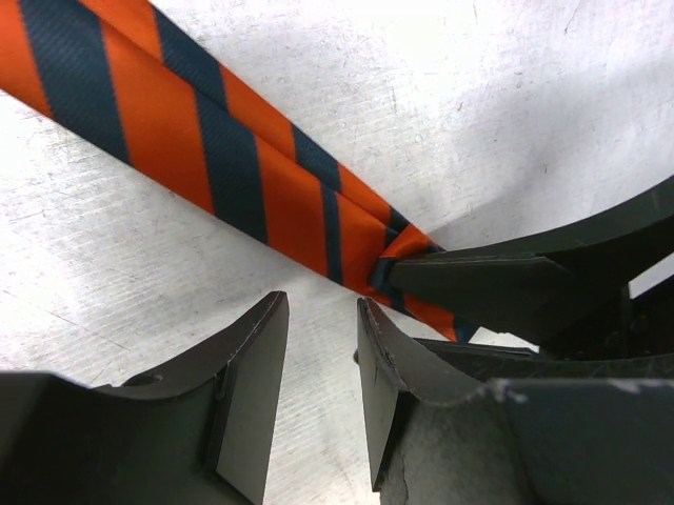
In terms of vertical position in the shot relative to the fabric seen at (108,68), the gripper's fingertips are further down.
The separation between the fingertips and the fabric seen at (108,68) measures 10.3 cm.
